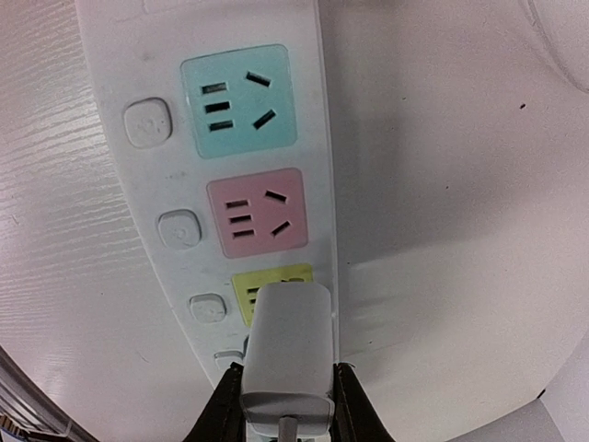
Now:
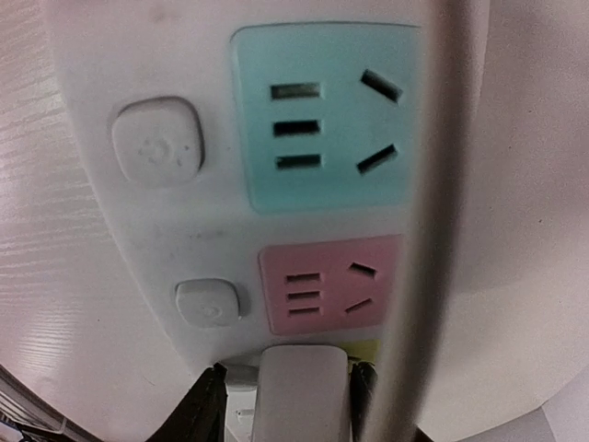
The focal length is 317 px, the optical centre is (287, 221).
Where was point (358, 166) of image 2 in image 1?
[254, 124]
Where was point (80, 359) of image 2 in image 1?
[85, 339]
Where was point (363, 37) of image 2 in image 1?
[245, 57]
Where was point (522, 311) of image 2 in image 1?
[472, 275]
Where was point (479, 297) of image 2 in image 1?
[418, 257]
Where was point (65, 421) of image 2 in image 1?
[70, 423]
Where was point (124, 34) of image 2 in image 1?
[129, 67]
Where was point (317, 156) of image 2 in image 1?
[230, 121]
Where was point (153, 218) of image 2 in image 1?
[144, 170]
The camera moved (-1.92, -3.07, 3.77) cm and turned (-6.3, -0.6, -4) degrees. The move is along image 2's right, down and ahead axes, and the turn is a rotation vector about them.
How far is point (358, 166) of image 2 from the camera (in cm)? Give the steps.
Same point in image 1: (254, 124)
Lens distortion: small
Without the rotation = (254, 124) rotated by (6.3, 0.6, 4) degrees = (264, 82)
Shift in x = 264 − 358 = -94 px
Pixels from centre = 264 − 287 = -23 px
Depth = (focal length × move right − pixels from centre × move ahead) ÷ shift = (317 × (-1.92) − (-23) × 3.77) ÷ (-94) = (-608.64 − (-86.71)) ÷ (-94) = -521.93 ÷ (-94) = 5.6 cm
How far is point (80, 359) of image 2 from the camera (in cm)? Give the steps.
Same point in image 1: (85, 339)
Lens distortion: too large to triangulate
Depth by eye ≈ 14.7 cm
